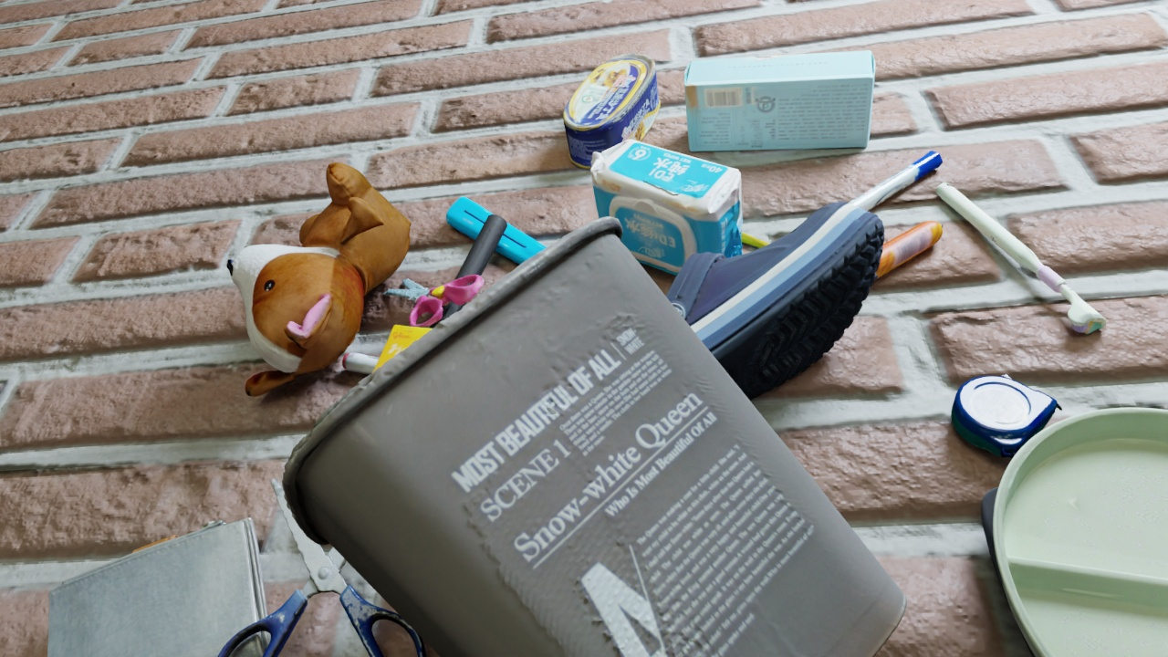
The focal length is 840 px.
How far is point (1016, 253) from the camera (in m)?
0.643
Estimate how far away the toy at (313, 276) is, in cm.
69.3
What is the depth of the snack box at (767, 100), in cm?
79.8
